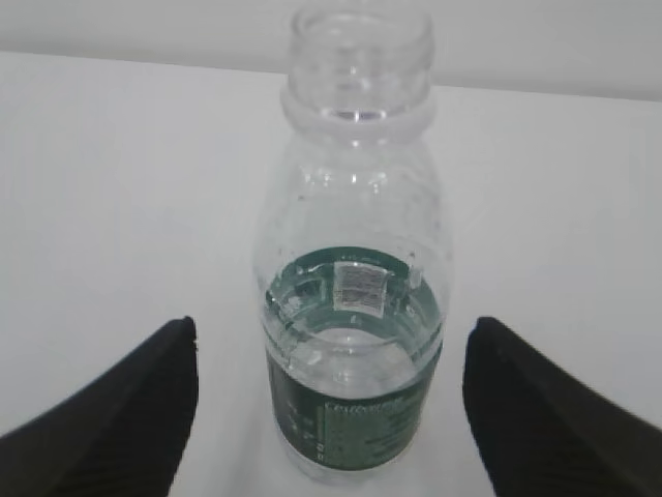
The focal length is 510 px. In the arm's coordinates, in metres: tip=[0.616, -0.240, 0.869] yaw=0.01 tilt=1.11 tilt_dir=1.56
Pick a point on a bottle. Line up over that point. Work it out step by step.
Bottle: at (341, 235)
Where the gripper would land: (323, 388)
Error right in the image: about 0.016 m
Error up in the image: about 0.130 m
Image right, in the arm's axes = (cos(yaw), sin(yaw)) = (cos(0.01), sin(0.01)) = (1.000, 0.010)
Image up, in the arm's axes = (-sin(yaw), cos(yaw)) = (-0.010, 1.000)
Move = error right * image right + error up * image up = 0.016 * (1.000, 0.010) + 0.130 * (-0.010, 1.000) = (0.015, 0.130) m
New position = tip + move = (0.616, -0.240) + (0.015, 0.130) = (0.631, -0.110) m
Distance to move = sqrt(0.015^2 + 0.130^2) = 0.131 m
Lined up already (within 0.02 m)? 0.131 >= 0.02, so no
